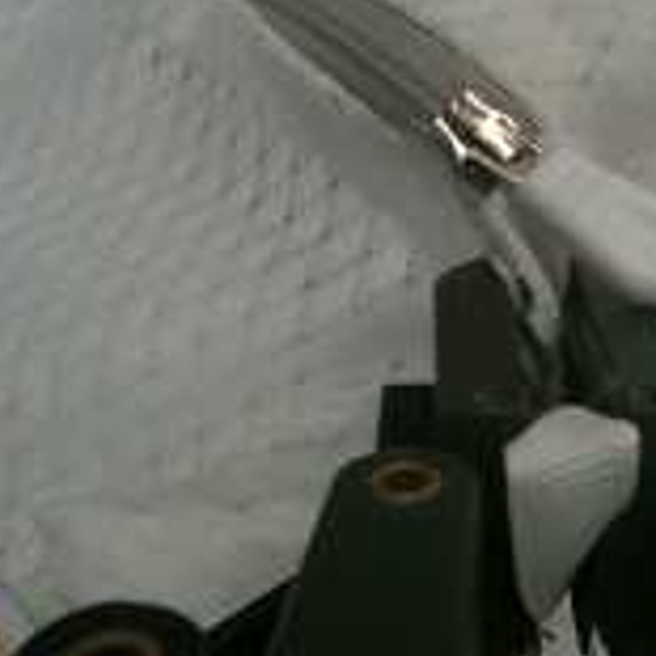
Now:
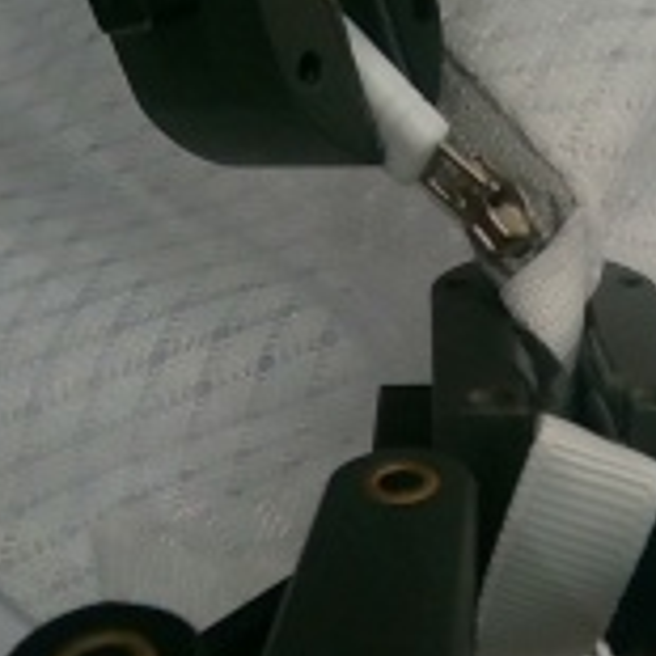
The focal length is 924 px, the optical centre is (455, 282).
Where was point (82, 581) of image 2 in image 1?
[196, 550]
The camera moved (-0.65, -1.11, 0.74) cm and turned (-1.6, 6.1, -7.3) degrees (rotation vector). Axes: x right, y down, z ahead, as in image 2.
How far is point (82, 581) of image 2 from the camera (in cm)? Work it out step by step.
In image 1: (196, 550)
Lens distortion: small
Without the rotation = (196, 550) rotated by (1.6, -6.1, 7.3) degrees = (57, 490)
Shift in y = 490 − 581 = -91 px
Pixels from centre = 490 − 282 = 208 px
Depth = (focal length × move down − pixels from centre × move ahead) ÷ shift = (924 × (-1.11) − 208 × 0.74) ÷ (-91) = (-1025.64 − 153.92) ÷ (-91) = -1179.56 ÷ (-91) = 13.0 cm
